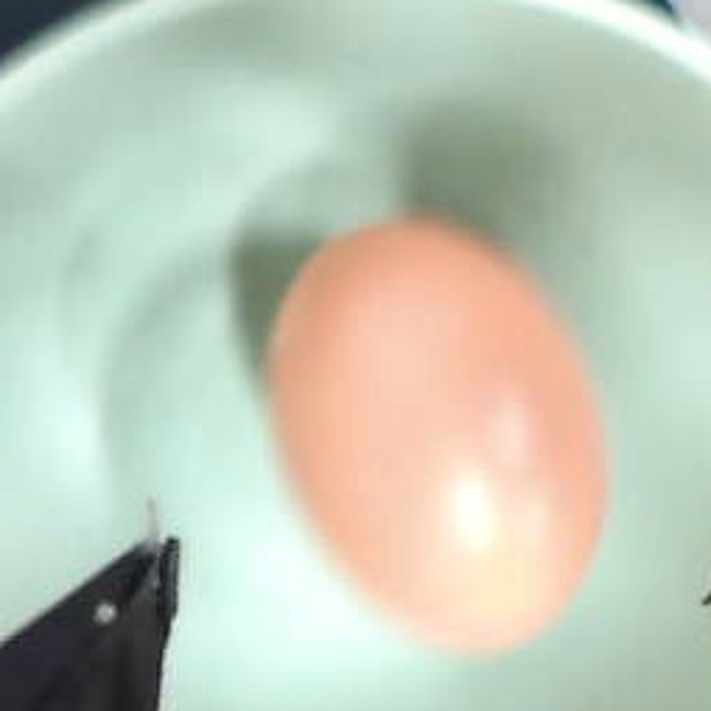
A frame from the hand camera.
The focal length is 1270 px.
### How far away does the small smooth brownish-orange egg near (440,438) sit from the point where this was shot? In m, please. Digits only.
0.166

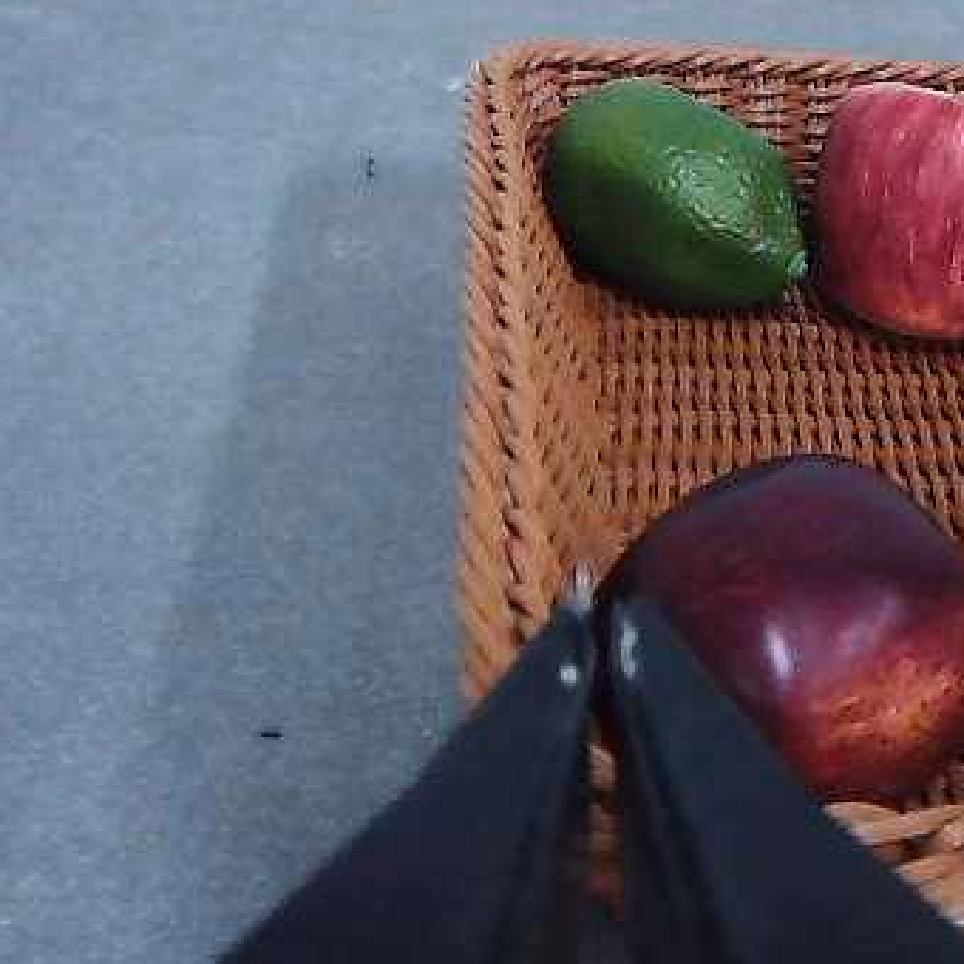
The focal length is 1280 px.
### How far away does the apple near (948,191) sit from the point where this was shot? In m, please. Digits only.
0.335

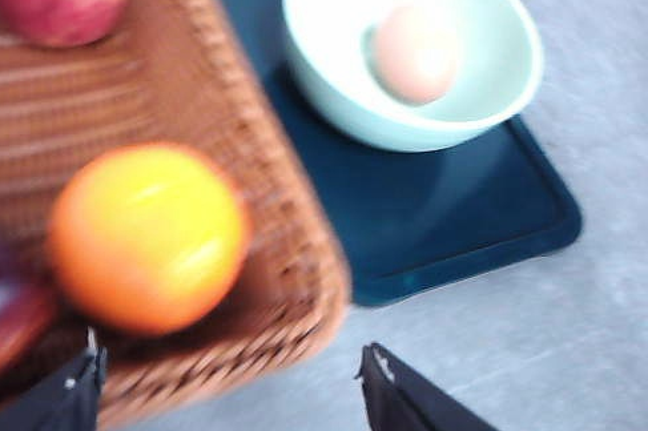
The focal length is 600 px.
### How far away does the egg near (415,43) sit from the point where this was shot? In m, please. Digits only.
0.348

